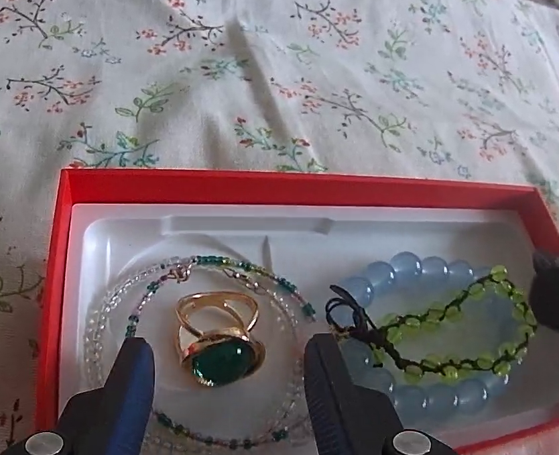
Input: Tell me how far into the scene point <327, 312> sits, measured from the camera.
Options: 147 millimeters | 323 millimeters
Output: 147 millimeters
Input: Between point <21, 121> and point <273, 346>, what's the distance?
Options: 332 millimeters | 167 millimeters | 235 millimeters | 468 millimeters
Output: 167 millimeters
Input: Distance of point <545, 92> from the lens?
Options: 402 millimeters | 608 millimeters
Output: 402 millimeters
Input: what is the distance from camera to point <21, 121> minus the distance to point <273, 346>
Options: 45 millimeters | 70 millimeters
Output: 70 millimeters
